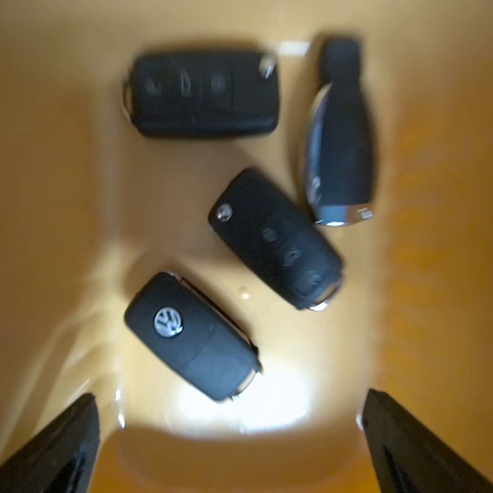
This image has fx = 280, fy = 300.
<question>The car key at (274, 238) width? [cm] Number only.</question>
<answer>3.4</answer>
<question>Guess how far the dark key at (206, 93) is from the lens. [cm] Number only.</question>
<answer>12.3</answer>
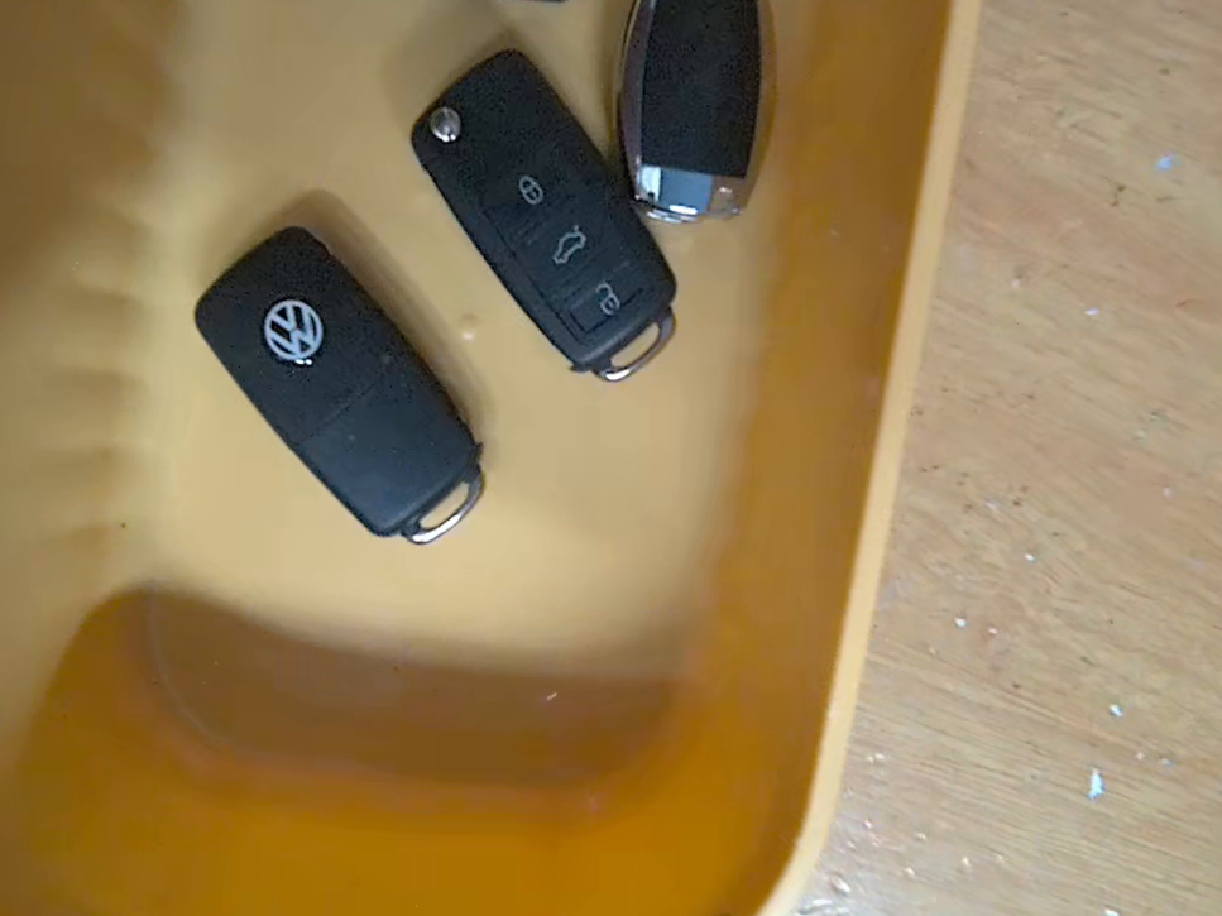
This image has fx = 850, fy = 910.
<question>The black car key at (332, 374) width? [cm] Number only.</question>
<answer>3.4</answer>
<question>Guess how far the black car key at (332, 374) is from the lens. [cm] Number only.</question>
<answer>18.9</answer>
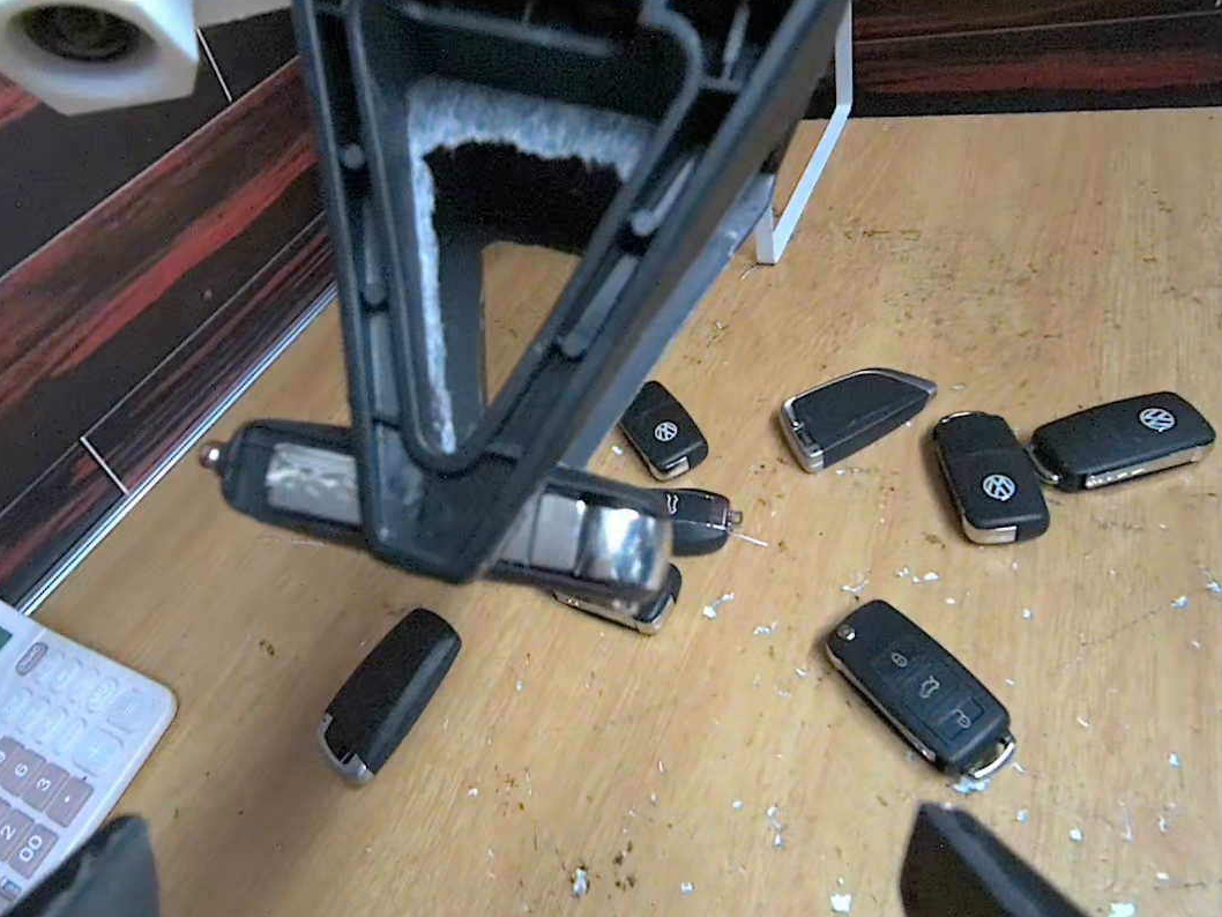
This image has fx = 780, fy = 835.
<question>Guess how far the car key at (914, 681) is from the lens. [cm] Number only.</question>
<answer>28.9</answer>
